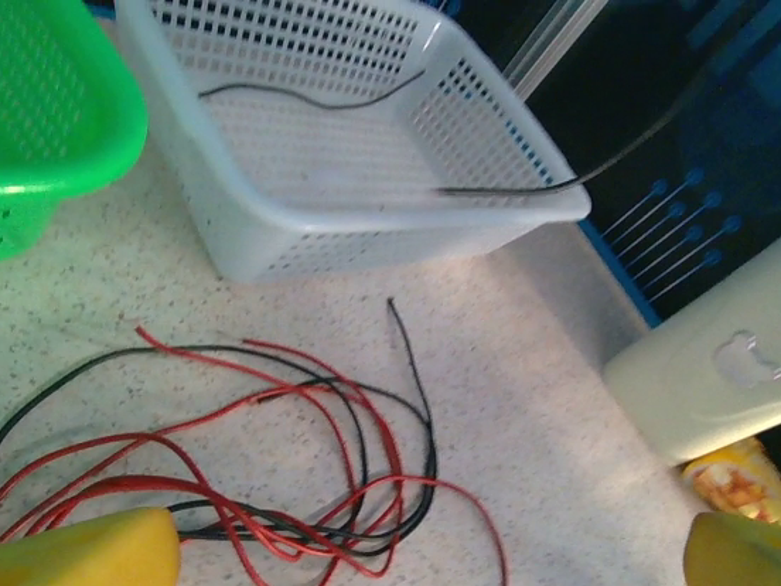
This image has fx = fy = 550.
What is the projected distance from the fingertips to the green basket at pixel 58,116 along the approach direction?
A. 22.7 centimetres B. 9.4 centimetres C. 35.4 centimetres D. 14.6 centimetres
A
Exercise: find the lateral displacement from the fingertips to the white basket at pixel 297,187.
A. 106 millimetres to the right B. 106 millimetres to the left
B
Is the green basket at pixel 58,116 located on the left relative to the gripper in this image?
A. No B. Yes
B
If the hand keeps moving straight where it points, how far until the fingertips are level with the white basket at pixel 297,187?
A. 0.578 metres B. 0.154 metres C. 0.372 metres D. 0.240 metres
C
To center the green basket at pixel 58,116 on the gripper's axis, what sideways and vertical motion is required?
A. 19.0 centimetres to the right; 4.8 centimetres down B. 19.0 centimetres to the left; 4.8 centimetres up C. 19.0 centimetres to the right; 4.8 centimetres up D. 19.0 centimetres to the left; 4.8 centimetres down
B
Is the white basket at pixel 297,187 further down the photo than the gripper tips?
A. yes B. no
B
